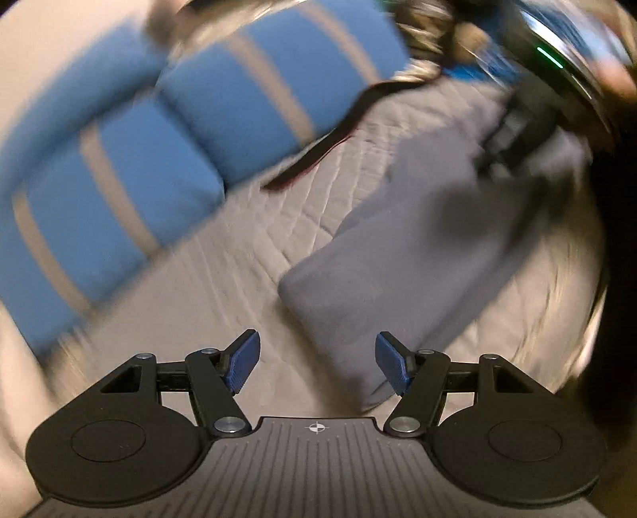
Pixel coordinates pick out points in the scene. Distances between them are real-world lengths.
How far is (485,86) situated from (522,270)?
0.51 m

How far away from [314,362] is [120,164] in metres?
0.51

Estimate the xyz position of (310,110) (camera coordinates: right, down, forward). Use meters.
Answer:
(-0.007, -0.325, 0.562)

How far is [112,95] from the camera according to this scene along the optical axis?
1.541ft

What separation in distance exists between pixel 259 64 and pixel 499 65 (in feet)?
1.79

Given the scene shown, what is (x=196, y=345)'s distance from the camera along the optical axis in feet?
1.08

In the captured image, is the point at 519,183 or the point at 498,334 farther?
the point at 519,183

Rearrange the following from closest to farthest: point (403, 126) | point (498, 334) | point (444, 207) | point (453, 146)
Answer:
point (498, 334) < point (444, 207) < point (453, 146) < point (403, 126)

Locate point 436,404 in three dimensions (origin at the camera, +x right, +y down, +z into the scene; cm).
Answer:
(3.2, 3.6, 6.7)

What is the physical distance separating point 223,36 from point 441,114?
48.5 cm

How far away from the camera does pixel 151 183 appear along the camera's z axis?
49.0 cm

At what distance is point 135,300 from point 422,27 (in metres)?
0.91

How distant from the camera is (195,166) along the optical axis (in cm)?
52.8

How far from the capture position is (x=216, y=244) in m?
0.46

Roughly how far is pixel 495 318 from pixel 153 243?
0.57 meters

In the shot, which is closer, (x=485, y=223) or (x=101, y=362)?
(x=485, y=223)

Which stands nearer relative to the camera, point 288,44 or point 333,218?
point 333,218

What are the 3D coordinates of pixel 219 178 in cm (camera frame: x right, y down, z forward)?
(-19.0, -17.7, 56.7)

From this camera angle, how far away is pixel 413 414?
0.211 feet

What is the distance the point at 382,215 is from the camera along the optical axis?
28.4 centimetres

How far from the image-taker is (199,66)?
18.66 inches

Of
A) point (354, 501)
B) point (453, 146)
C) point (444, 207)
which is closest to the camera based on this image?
point (354, 501)

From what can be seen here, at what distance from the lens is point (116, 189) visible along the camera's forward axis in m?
0.46
